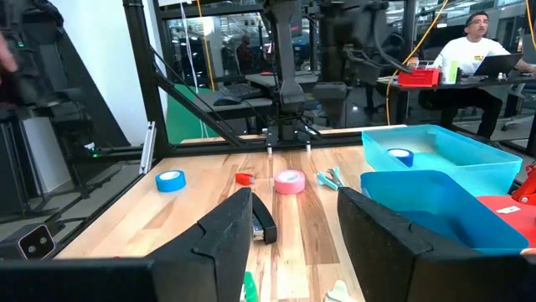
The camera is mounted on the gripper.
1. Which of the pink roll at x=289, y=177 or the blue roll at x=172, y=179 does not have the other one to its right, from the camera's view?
the pink roll
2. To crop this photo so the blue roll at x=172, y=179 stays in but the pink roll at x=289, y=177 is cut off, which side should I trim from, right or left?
right
